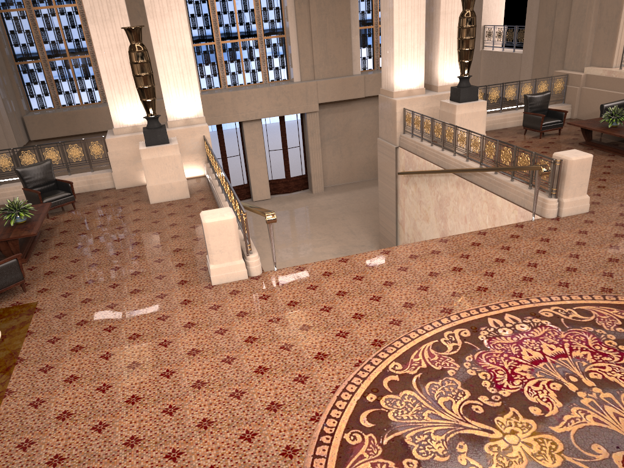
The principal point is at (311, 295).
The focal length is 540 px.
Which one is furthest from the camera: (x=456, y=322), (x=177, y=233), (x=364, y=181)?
(x=364, y=181)

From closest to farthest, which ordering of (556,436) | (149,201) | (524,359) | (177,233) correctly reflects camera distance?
(556,436)
(524,359)
(177,233)
(149,201)

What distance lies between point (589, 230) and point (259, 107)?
12.4 meters

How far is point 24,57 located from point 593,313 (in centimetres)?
1668

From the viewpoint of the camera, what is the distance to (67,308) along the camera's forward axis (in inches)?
247

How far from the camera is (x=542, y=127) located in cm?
1115

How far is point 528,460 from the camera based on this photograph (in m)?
3.72

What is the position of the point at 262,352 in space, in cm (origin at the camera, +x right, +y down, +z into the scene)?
(-47, 54, 513)

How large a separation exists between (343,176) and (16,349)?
50.4 feet

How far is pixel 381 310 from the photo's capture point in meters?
5.64

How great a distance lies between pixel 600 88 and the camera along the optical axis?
39.2ft

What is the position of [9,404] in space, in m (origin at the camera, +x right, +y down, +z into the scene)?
(-2.67, 0.96, 4.74)

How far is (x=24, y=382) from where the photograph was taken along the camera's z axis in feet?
16.5

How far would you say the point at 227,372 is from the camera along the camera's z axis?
4903mm

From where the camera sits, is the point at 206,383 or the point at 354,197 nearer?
the point at 206,383

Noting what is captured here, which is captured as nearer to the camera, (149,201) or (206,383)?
(206,383)

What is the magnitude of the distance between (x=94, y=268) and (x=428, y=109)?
783 cm

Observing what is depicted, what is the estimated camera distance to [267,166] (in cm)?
1849

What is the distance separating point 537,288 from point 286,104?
13.3 meters

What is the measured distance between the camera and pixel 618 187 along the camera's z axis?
328 inches

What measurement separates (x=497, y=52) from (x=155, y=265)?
523 inches

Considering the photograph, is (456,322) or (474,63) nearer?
(456,322)

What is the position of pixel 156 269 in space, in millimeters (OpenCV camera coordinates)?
(-2034, -340, 7015)
